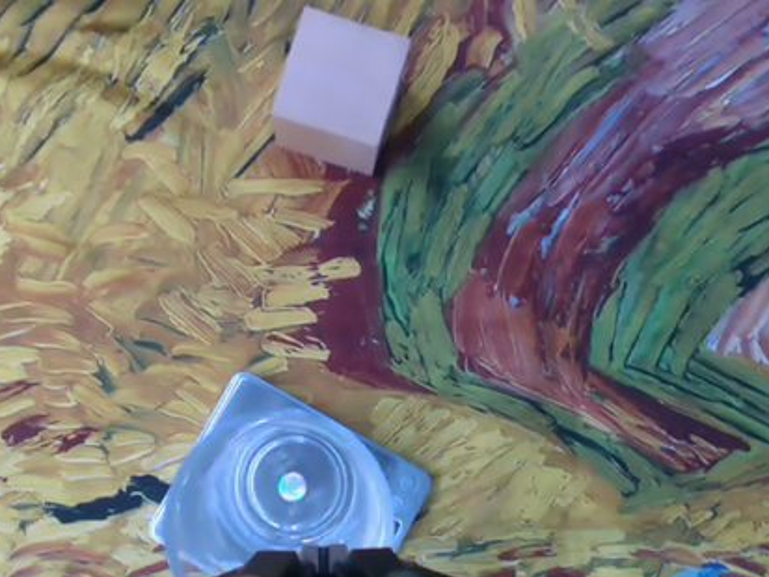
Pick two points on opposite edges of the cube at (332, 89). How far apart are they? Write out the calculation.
True size ≈ 5.8 cm
Edges: (283, 74), (391, 107)
Apparent size = √((391 - 283)² + (107 - 74)²) = 113 px
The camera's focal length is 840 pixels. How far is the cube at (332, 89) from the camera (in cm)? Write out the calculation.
Distance = focal length · true size / apparent size = 840 · 5.8 / 113 = 43.1 cm
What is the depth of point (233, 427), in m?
0.469
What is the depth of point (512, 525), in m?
0.473
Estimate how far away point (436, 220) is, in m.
0.487
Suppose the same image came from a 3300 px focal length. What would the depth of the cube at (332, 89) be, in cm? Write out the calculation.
Distance = focal length · true size / apparent size = 3300 · 5.8 / 113 = 169.4 cm
